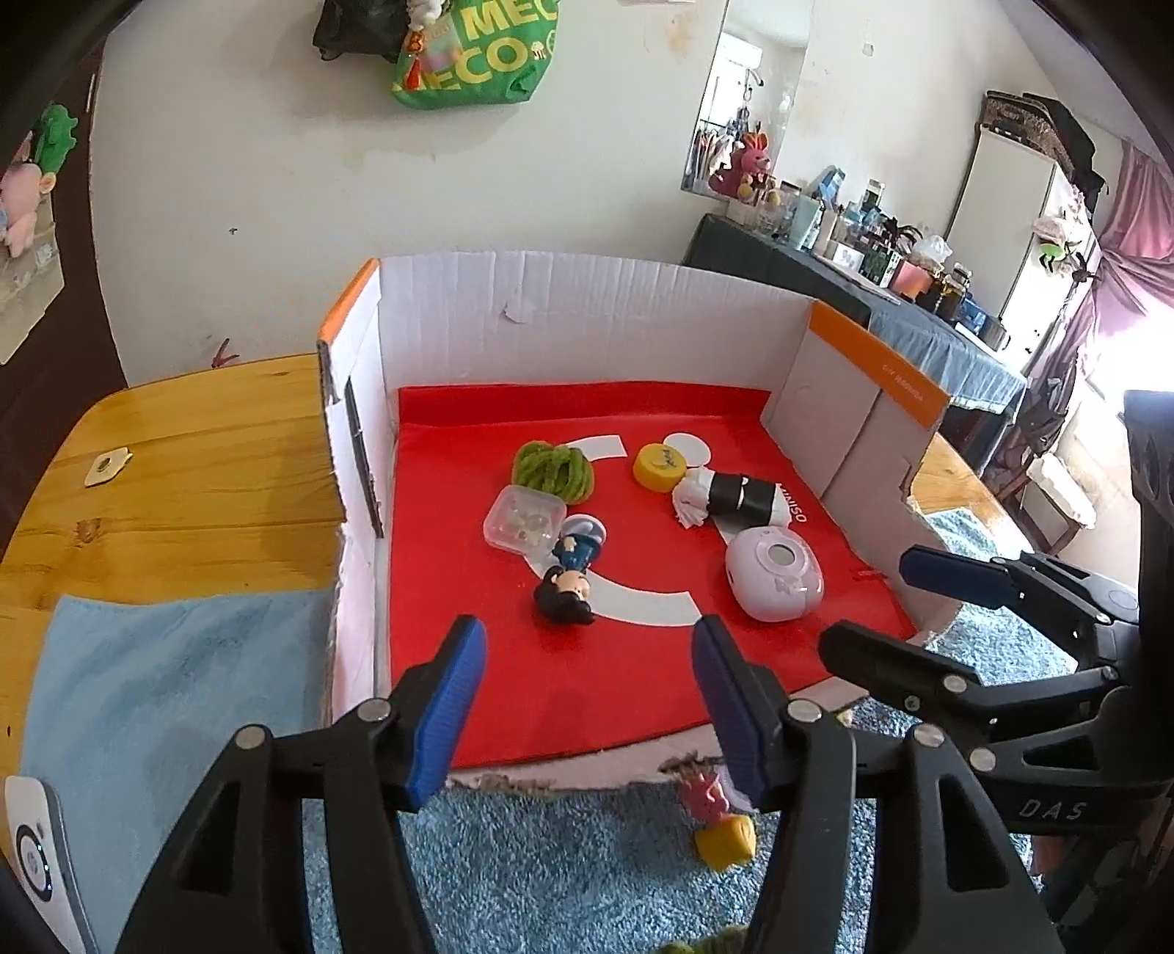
**Someone ordered these by distance from the lens, farthest first: the yellow-and-pink toy, then the boy figurine. Is that wrong or correct?**
wrong

**Suppose the boy figurine and the yellow-and-pink toy were aligned directly in front of the lens, one behind the other. Which would hide the other, the boy figurine or the yellow-and-pink toy?**
the yellow-and-pink toy

